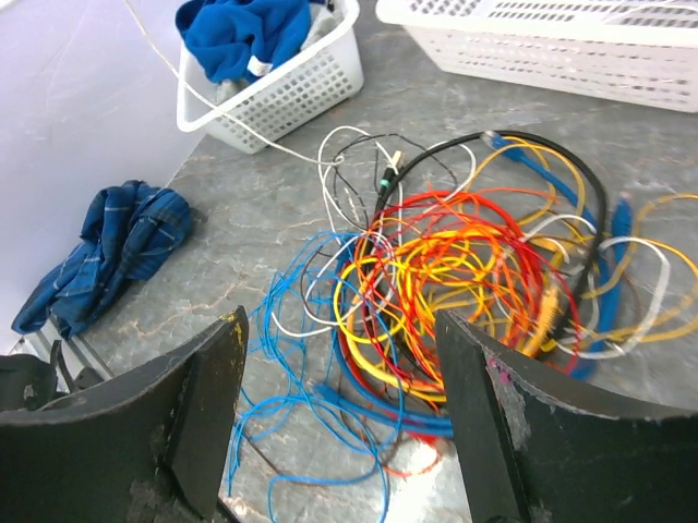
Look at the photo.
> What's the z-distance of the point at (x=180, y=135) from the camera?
Somewhere near 0.759 m.
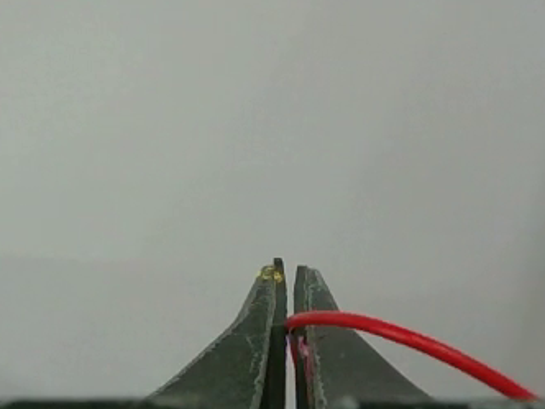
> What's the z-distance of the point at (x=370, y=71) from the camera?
Somewhere near 0.617 m.
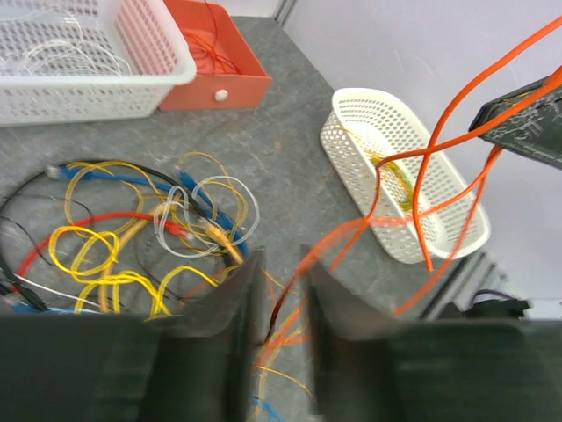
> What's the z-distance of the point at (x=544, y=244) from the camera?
Somewhere near 0.658 m.
